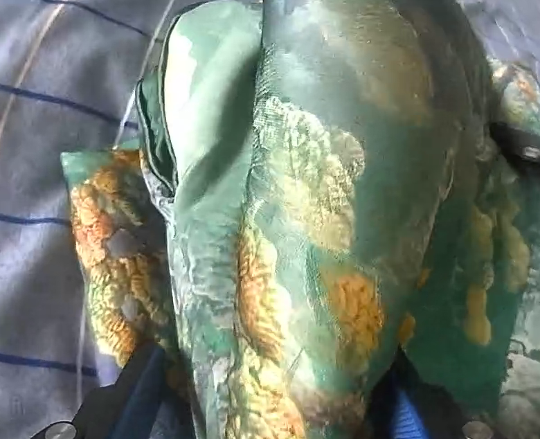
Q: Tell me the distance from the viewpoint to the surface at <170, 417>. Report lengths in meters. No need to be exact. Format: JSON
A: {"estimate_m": 0.11}
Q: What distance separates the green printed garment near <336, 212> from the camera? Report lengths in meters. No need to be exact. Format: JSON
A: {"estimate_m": 0.08}
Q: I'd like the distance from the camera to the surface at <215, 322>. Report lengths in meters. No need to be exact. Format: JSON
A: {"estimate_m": 0.09}
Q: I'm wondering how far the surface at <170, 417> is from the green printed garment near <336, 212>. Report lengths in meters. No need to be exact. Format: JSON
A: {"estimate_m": 0.07}
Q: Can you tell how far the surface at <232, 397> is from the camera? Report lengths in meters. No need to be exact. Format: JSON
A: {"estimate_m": 0.08}
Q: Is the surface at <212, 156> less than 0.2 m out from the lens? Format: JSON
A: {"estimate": true}
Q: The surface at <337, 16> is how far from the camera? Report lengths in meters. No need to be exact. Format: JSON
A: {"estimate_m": 0.09}
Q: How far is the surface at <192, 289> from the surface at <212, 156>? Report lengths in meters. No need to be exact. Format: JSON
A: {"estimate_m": 0.03}
